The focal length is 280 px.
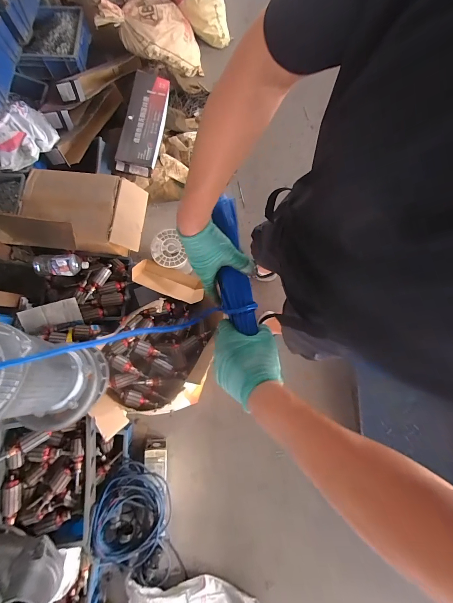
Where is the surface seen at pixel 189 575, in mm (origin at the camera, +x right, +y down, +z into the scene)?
(-172, 1091, 1338)

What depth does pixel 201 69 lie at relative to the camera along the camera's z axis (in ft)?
5.136

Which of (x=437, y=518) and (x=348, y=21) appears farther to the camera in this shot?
(x=437, y=518)

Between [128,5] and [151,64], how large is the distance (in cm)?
28.7

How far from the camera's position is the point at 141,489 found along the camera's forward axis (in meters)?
1.181

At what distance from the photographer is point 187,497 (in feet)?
4.651

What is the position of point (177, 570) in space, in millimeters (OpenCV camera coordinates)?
(-227, 1095, 1361)

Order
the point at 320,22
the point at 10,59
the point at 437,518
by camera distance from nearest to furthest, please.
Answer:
the point at 320,22
the point at 437,518
the point at 10,59

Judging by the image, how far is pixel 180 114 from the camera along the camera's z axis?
4.550 feet

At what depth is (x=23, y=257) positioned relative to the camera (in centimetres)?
117.4

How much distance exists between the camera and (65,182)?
1.107 m

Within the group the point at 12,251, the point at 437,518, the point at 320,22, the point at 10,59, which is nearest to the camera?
the point at 320,22

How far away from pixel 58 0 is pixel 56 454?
2191 mm

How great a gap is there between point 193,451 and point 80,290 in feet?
3.049

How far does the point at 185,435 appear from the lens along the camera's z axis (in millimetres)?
1427

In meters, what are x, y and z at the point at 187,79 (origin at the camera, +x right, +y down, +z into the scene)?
(-0.242, -1.383, 1.489)

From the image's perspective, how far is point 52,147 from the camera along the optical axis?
1.102 metres

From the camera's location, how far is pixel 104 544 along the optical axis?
1189 mm

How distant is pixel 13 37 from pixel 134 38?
2.374 feet

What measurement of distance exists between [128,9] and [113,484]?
2282 mm

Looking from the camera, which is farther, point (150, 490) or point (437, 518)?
point (150, 490)
